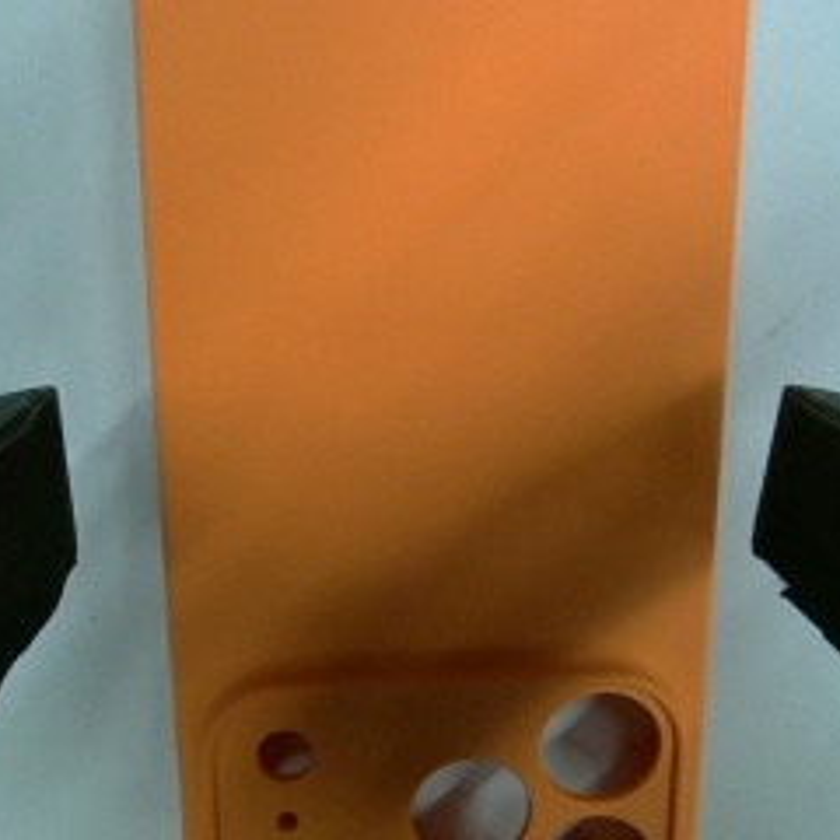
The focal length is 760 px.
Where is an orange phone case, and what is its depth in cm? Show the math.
Pixel: (439, 351)
Opposite edges: (159, 420), (719, 420)
Span in pixels = 719 - 159 = 560 px
Actual span ~ 6.9 cm
Depth = focal length * actual span / span in pixels = 760 * 6.9 / 560 = 9.4 cm
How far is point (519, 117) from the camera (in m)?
0.081
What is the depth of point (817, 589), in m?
0.082
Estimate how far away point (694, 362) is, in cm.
9.1
